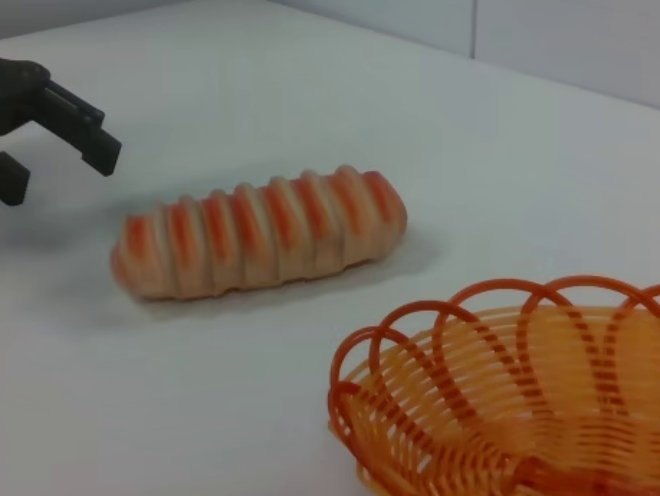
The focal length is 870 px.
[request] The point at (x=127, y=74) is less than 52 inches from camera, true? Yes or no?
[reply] Yes
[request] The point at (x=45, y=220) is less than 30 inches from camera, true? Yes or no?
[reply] Yes
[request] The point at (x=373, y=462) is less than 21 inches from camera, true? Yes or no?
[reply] Yes
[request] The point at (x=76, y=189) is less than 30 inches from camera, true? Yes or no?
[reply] Yes
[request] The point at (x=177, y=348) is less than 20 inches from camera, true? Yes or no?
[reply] Yes
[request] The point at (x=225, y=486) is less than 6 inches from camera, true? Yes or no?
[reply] No
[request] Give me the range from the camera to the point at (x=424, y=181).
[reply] Roughly 21 inches
